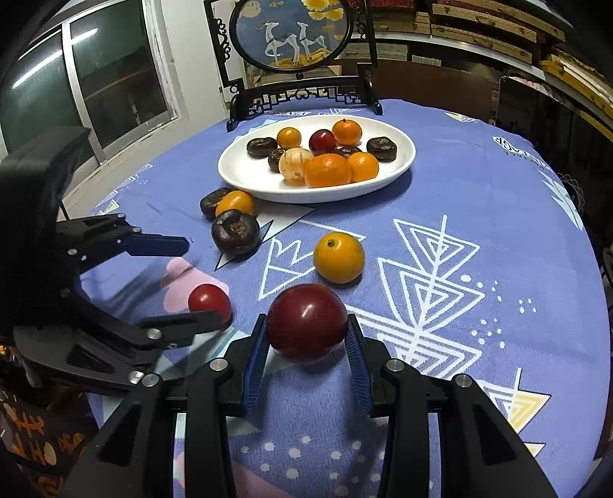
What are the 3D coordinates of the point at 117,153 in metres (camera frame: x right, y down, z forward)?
(-1.072, -0.607, 0.901)

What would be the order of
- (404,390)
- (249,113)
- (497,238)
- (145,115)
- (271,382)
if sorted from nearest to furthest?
(404,390), (271,382), (497,238), (249,113), (145,115)

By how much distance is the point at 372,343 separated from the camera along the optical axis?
3.45 inches

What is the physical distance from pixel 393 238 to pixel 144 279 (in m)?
0.241

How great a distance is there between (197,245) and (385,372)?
210 millimetres

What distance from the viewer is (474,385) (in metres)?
0.056

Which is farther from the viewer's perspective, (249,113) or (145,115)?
(145,115)

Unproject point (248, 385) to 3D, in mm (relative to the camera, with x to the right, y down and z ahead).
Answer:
(-19, 41, 67)

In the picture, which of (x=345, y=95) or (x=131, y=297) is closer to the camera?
(x=131, y=297)

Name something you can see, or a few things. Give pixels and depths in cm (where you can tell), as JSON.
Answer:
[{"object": "window", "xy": [77, 77]}, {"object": "black stand", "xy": [290, 46]}, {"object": "dark red plum", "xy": [307, 323], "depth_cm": 9.7}, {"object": "blue patterned cloth", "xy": [478, 214], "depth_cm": 19.9}]

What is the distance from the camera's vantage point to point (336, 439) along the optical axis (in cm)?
9.8

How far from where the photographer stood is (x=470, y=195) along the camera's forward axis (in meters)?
0.221

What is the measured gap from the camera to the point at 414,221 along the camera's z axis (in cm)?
20.4

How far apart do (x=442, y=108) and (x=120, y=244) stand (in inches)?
51.27

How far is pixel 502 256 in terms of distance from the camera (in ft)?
0.526

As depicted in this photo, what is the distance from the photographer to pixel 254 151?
0.308 meters

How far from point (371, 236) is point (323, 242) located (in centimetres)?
6.2

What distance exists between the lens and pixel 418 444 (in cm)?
4.0
